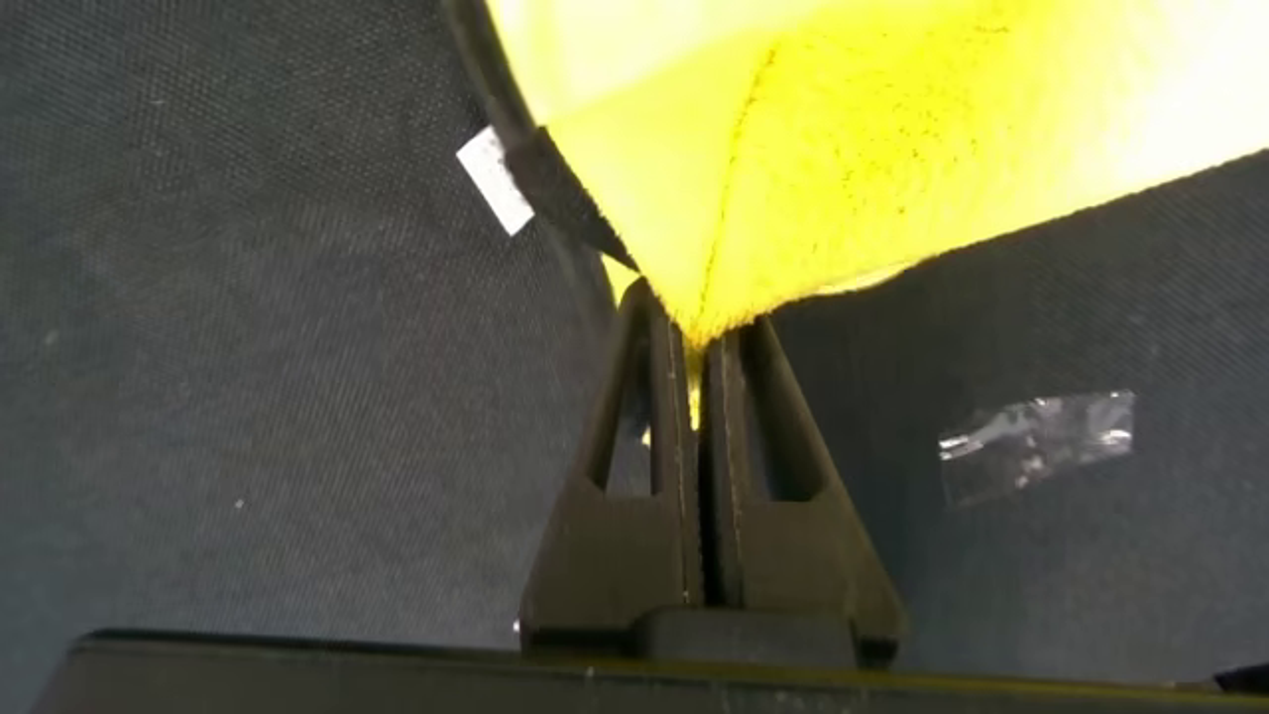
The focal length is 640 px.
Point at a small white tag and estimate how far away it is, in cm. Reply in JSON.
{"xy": [482, 149], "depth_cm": 16.0}
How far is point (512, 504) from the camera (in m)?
0.20
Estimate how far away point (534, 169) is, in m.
0.16
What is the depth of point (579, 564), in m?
0.08
